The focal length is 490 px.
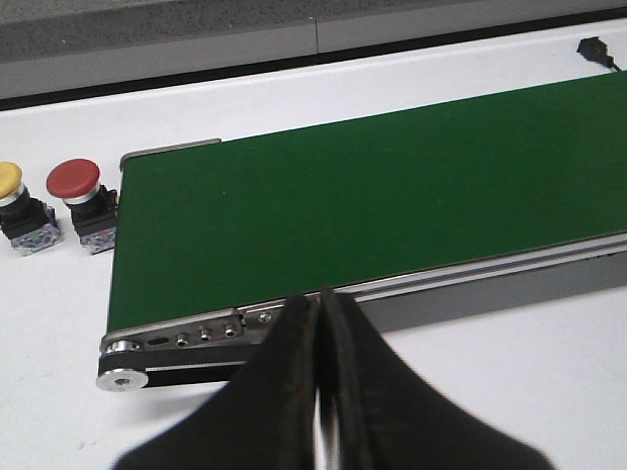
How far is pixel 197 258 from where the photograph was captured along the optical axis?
32.3cm

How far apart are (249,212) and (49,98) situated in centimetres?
35.1

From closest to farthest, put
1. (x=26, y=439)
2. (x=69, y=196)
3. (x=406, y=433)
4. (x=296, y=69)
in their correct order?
1. (x=406, y=433)
2. (x=26, y=439)
3. (x=69, y=196)
4. (x=296, y=69)

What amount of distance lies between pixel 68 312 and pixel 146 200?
111mm

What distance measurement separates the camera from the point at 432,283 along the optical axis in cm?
31.2

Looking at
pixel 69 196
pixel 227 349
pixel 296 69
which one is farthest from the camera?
pixel 296 69

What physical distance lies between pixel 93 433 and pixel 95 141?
11.59 inches

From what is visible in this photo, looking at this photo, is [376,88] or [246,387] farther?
[376,88]

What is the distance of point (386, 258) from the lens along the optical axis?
0.312m

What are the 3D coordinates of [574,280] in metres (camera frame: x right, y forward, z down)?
(0.191, 0.366, 0.033)

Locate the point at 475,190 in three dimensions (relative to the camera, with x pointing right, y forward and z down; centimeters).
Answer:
(11.2, 34.0, -3.1)

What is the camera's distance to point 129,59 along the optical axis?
52.7cm

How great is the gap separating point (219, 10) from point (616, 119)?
0.373 m

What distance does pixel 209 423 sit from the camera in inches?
2.67

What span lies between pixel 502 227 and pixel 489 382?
0.101 m

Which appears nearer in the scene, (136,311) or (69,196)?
(136,311)

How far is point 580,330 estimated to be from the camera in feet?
1.134

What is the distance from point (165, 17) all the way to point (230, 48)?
73 mm

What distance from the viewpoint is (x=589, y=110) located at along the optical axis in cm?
37.9

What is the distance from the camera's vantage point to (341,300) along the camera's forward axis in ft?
0.370

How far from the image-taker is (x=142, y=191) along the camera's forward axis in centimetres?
36.2

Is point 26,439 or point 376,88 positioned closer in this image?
point 26,439

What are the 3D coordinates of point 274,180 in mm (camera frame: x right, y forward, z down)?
(-28, 361, -40)
